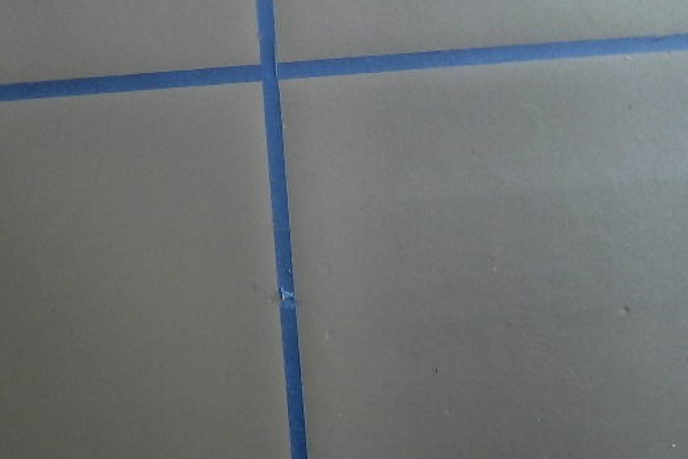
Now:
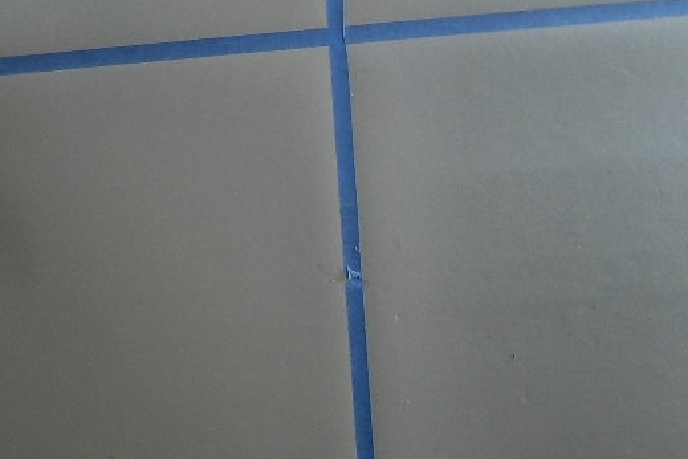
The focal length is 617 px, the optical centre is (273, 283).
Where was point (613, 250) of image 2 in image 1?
[526, 271]
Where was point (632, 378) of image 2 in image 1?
[547, 391]
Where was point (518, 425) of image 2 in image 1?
[443, 435]
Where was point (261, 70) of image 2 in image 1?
[199, 103]
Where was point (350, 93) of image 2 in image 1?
[282, 125]
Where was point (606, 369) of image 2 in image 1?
[523, 382]
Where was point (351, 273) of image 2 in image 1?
[285, 294]
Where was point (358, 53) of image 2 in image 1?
[289, 88]
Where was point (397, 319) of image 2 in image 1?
[328, 336]
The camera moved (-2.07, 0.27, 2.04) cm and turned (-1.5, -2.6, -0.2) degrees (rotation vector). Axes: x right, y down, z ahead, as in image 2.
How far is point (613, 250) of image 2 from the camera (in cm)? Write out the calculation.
Match in image 1: (526, 271)
Lens distortion: small
Corrected for the turn = (526, 271) rotated by (1.5, 2.6, 0.2) degrees = (560, 255)
Disparity in x = 560 − 613 = -53 px
Pixels from centre = 560 − 273 = 287 px
Depth = (focal length × move right − pixels from centre × move ahead) / disparity = (617 × (-2.07) − 287 × 2.04) / (-53) = (-1277.19 − 585.48) / (-53) = -1862.67 / (-53) = 35.1 cm
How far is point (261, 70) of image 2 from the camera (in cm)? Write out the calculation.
Match in image 1: (199, 103)
Lens distortion: small
Corrected for the turn = (199, 103) rotated by (1.5, 2.6, 0.2) degrees = (227, 86)
Disparity in x = 227 − 261 = -34 px
Pixels from centre = 227 − 273 = -46 px
Depth = (focal length × move right − pixels from centre × move ahead) / disparity = (617 × (-2.07) − (-46) × 2.04) / (-34) = (-1277.19 − (-93.84)) / (-34) = -1183.35 / (-34) = 34.8 cm
